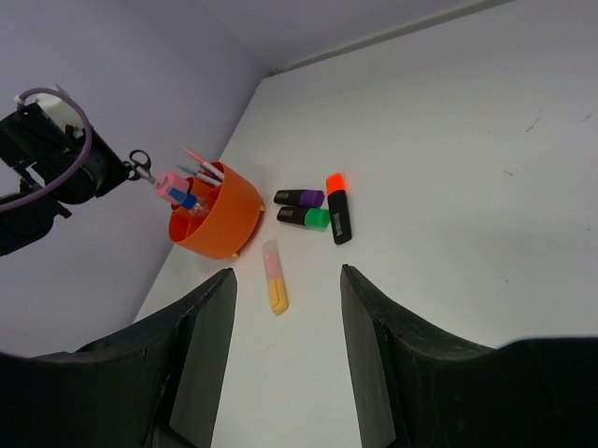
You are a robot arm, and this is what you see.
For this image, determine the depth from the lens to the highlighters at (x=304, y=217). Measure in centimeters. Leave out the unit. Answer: 50.6
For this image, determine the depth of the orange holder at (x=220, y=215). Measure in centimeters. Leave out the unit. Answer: 54.0
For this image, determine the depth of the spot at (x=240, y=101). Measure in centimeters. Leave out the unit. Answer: 87.6
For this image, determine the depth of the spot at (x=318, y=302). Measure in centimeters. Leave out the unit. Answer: 44.1
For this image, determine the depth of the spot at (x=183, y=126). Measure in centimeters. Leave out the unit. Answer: 80.3
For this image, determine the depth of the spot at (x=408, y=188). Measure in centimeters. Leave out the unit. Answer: 42.4
